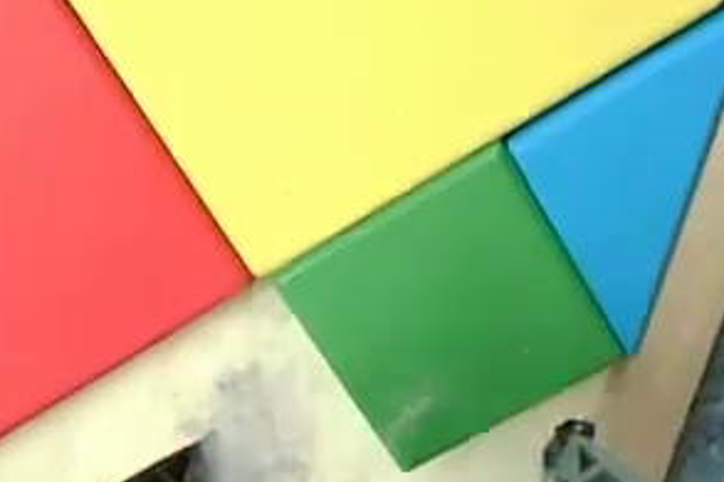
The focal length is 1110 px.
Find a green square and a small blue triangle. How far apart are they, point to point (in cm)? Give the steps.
Green square: at (448, 310), depth ≈ 14.9 cm
Small blue triangle: at (614, 161), depth ≈ 14.2 cm
Offset in the image plane ≈ 2.7 cm
Depth offset = 14.9 - 14.2 = 0.7 cm
Straight-line distance = sqrt(offset in the image plane^2 + depth offset^2) = sqrt(2.7^2 + 0.7^2) = 2.8 cm
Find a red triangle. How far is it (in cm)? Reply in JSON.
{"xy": [53, 238], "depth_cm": 14.8}
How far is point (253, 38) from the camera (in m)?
0.137
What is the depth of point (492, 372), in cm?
15.2
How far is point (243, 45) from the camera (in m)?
0.138
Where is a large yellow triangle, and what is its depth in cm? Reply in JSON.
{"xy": [322, 45], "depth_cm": 13.7}
